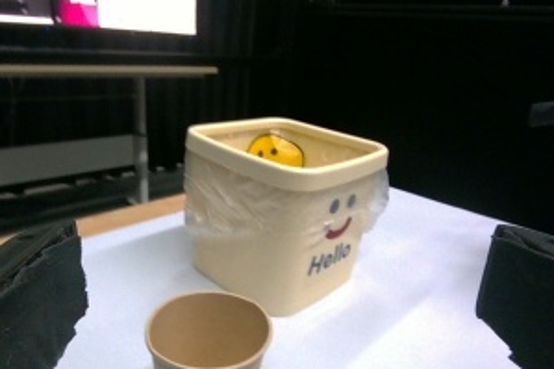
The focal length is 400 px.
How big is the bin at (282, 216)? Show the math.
Real span ≈ 19.7 cm
Edge pixels: (186, 212), (375, 221)
Apparent span = sqrt((375 - 186)^2 + (221 - 212)^2) = 189 px
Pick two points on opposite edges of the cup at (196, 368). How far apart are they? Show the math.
Real span ≈ 5.6 cm
Edge pixels: (154, 368), (258, 368)
Apparent span = 258 - 154 = 104 px
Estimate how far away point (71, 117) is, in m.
2.038
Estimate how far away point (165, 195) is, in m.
2.439
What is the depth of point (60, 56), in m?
1.237
